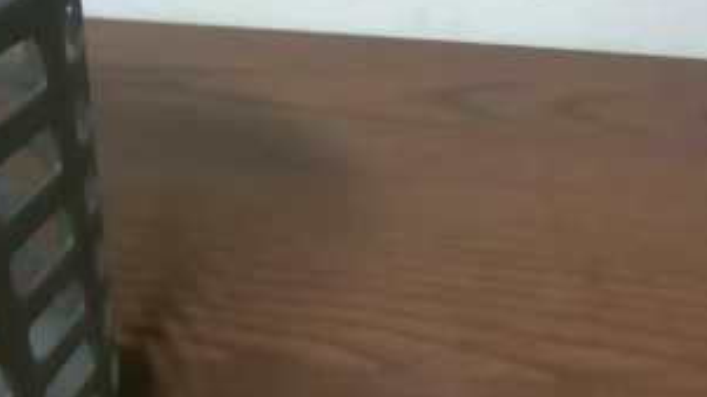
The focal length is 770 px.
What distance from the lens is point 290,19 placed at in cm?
58.5

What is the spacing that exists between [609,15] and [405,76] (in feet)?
0.537

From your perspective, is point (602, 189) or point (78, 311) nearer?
point (78, 311)

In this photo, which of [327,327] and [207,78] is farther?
[207,78]

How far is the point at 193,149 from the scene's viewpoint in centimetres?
45.7

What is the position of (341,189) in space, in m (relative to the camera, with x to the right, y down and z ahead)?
(-0.004, -0.005, 0.421)

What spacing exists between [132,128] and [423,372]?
0.254 meters

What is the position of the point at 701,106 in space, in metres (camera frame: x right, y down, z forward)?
(0.236, -0.063, 0.487)

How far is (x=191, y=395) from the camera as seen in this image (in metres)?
0.308

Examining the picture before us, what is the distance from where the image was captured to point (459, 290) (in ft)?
1.150

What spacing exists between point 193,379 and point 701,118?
1.160ft

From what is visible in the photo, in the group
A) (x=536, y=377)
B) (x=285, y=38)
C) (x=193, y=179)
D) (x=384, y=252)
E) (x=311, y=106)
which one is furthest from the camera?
(x=285, y=38)

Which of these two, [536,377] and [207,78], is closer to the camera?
[536,377]

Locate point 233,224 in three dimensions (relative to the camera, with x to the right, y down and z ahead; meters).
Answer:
(-0.057, 0.013, 0.399)

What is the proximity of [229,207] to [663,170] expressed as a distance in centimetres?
24.5

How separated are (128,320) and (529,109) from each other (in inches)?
10.81

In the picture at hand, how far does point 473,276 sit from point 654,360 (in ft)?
0.302

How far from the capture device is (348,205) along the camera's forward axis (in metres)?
0.409

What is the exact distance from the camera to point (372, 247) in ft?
1.240

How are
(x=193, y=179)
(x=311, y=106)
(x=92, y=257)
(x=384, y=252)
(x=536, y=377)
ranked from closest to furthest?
(x=92, y=257), (x=536, y=377), (x=384, y=252), (x=193, y=179), (x=311, y=106)

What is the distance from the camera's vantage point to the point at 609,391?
0.295m

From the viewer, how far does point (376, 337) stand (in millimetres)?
328

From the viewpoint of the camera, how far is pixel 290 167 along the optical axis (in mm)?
438
